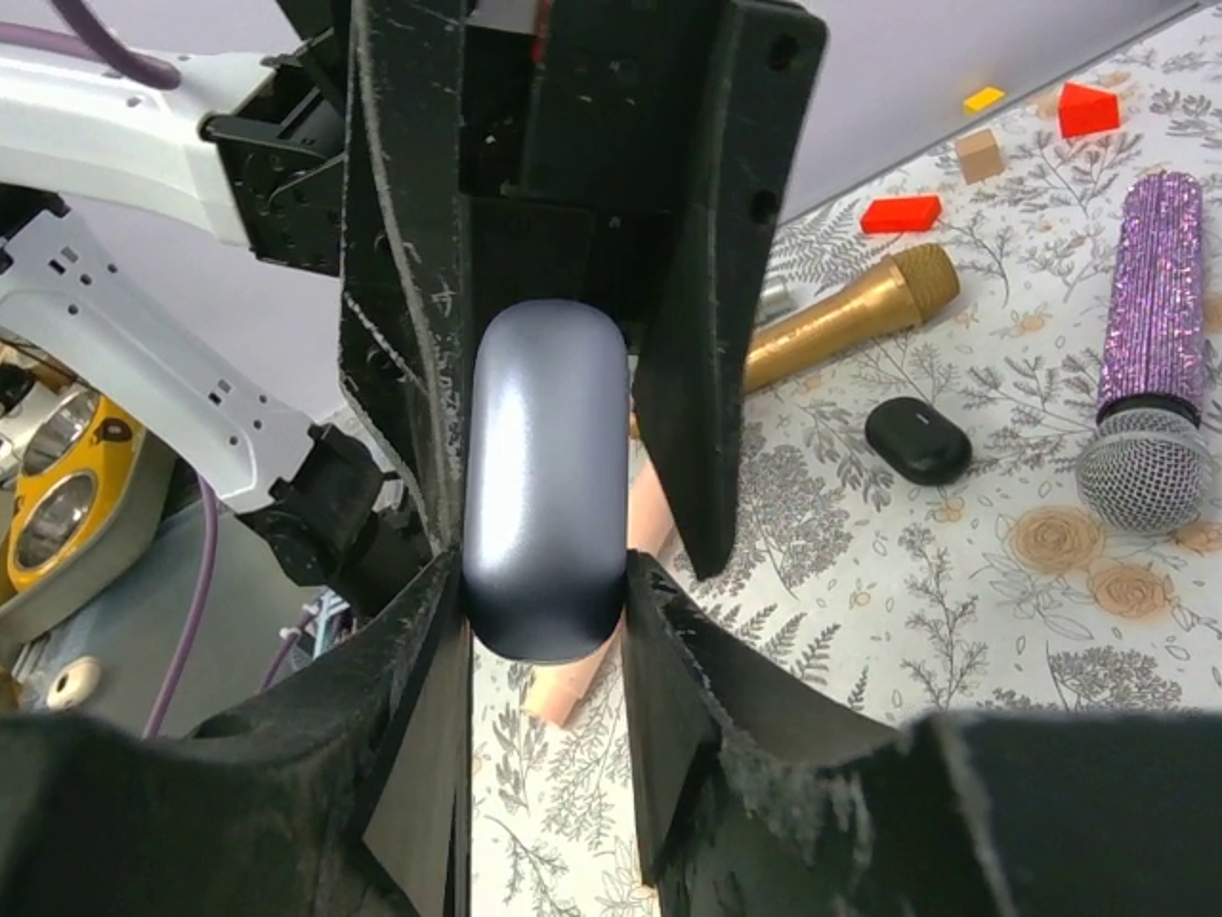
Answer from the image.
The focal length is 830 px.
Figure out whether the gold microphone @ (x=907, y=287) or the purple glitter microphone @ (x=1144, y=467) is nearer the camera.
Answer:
the purple glitter microphone
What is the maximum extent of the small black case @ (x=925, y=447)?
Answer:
6.1 cm
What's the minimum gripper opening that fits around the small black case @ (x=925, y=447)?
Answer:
3.9 cm
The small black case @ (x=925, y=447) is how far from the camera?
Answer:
43.8 cm
